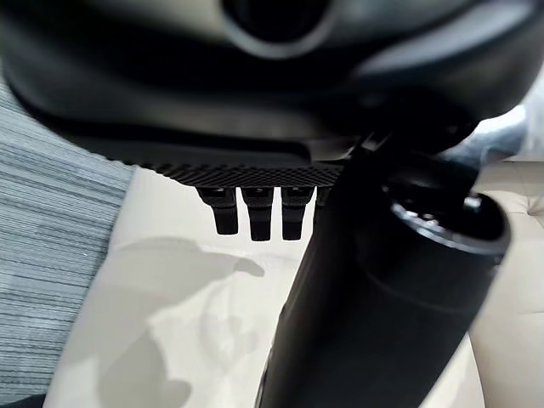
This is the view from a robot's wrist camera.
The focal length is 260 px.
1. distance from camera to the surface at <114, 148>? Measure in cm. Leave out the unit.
6.5
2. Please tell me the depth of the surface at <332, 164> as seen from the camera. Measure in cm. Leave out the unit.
7.7
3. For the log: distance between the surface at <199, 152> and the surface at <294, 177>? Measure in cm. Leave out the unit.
3.3
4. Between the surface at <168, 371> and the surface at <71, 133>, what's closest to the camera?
surface at <71, 133>
